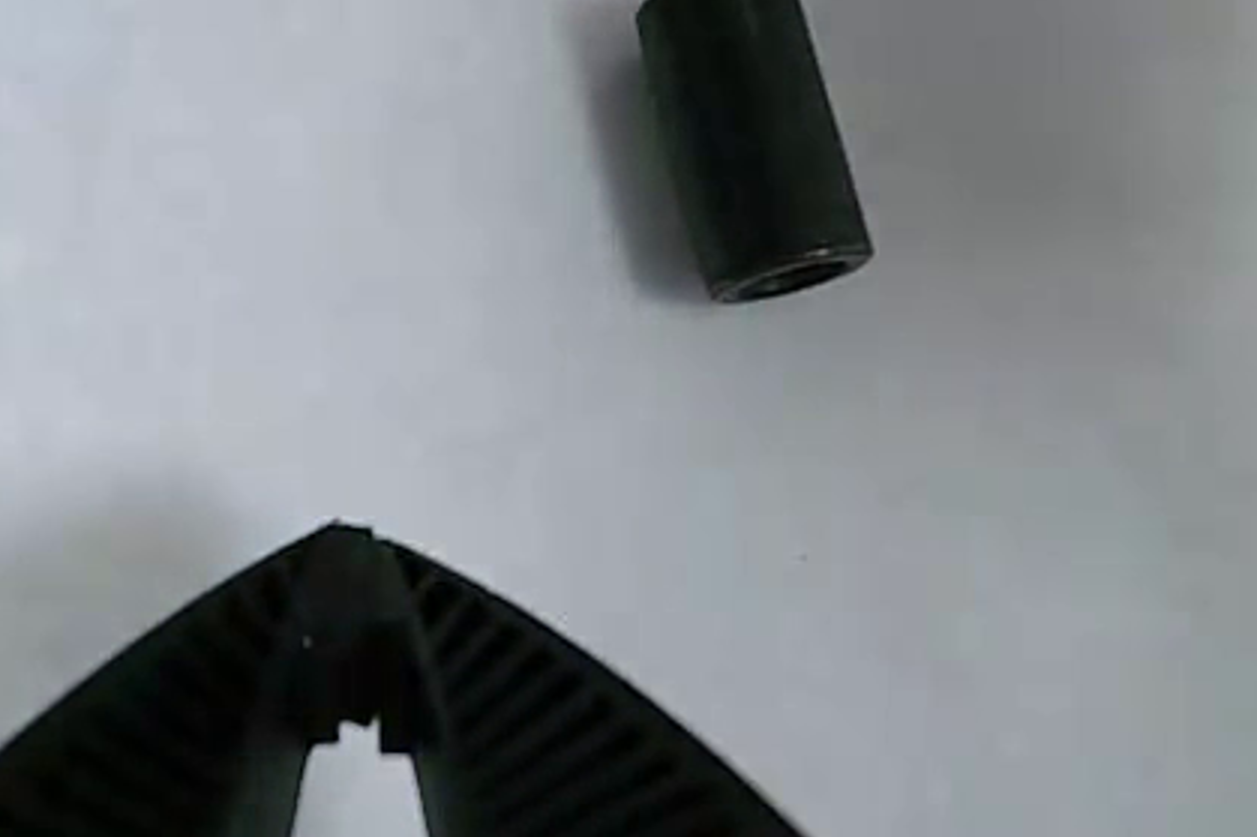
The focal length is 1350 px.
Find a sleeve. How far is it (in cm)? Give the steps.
Position in the image: (757, 127)
Edge pixels: (662, 154), (829, 104)
Size in pixels = √((829 - 662)² + (154 - 104)²) = 174 px
Physical size ≈ 1.8 cm
Distance from the camera = focal length · physical size / size in pixels = 1350 · 1.8 / 174 = 14.0 cm
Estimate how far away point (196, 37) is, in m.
0.165
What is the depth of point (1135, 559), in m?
0.147
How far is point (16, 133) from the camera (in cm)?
16.4
